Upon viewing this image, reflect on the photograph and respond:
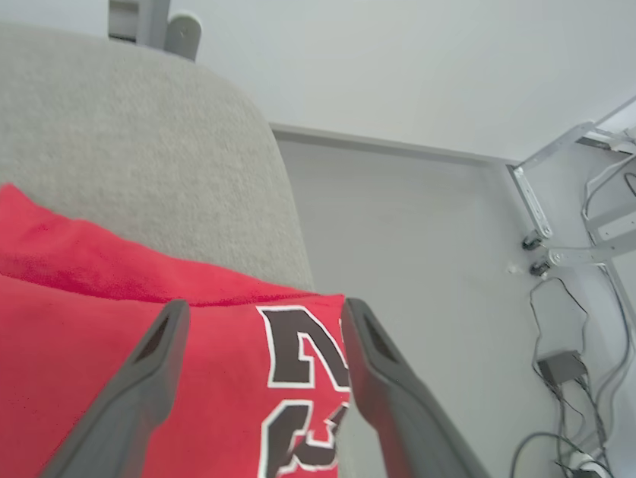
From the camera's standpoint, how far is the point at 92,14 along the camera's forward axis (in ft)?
1.246

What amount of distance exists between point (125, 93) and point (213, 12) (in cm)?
31.2

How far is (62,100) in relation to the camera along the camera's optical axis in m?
0.255

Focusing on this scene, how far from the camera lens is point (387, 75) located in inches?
29.90

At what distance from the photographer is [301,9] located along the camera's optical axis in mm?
572

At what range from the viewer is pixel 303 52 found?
0.644 meters

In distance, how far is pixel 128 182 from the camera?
0.249 meters

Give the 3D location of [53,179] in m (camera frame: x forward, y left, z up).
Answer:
(0.223, 0.172, 0.040)

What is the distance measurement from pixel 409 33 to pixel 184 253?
2.086ft

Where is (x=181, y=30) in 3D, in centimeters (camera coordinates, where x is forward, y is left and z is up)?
(51.0, 19.0, 29.6)

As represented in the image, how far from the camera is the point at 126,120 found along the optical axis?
270 mm

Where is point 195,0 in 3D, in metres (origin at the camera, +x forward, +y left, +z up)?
(0.491, 0.164, 0.324)

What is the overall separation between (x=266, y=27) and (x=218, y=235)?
1.454 feet

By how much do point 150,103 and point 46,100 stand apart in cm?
7.5

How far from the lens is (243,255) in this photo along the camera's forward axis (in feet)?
0.835

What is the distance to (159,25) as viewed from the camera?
496 mm
